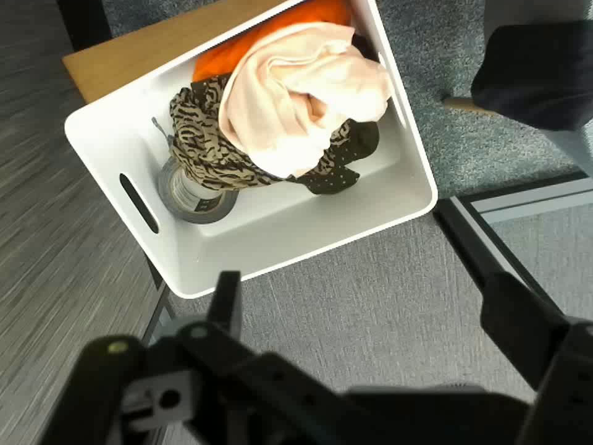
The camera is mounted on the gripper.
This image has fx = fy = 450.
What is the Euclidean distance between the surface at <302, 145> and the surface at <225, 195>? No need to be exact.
21 cm or so.

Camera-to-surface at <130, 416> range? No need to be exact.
Around 10 cm.

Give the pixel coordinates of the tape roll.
<190, 198>

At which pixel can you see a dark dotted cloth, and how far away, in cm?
<335, 179>, 67 cm

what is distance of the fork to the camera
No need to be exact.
I can't see the fork here.

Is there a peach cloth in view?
Yes.

